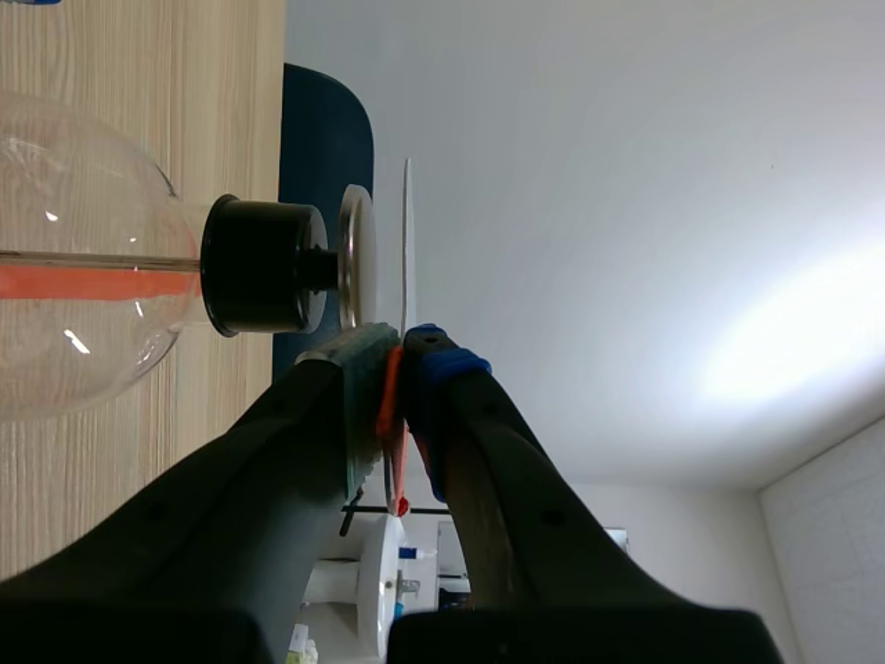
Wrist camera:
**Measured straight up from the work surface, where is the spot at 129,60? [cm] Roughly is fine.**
0

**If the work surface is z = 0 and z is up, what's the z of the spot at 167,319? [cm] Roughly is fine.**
10

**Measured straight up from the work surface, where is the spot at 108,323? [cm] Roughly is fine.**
9

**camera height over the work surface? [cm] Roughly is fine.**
17

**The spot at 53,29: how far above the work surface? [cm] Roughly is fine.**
0

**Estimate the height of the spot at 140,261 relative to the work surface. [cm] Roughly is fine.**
10

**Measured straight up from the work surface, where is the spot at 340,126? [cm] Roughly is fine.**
5

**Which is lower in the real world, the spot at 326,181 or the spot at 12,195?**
spot at 326,181

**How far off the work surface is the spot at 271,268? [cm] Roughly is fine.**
13

